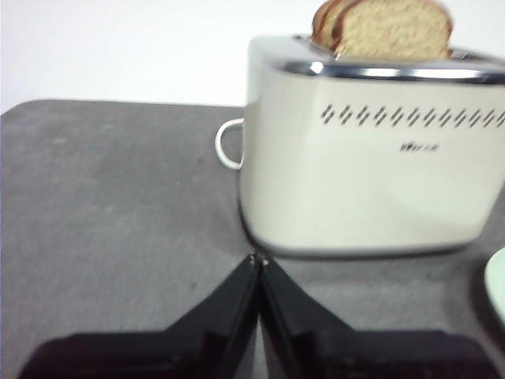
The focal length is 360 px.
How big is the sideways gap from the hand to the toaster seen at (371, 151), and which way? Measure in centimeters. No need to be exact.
9 centimeters to the right
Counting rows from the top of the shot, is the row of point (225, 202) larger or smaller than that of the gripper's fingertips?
smaller
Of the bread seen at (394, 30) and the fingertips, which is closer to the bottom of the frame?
the fingertips
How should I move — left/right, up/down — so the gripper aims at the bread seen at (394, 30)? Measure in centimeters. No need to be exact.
11 centimeters to the right, then 9 centimeters up
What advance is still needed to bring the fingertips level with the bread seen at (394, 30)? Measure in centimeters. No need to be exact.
20 centimeters
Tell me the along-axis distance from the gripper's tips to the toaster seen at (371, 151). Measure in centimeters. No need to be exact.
16 centimeters
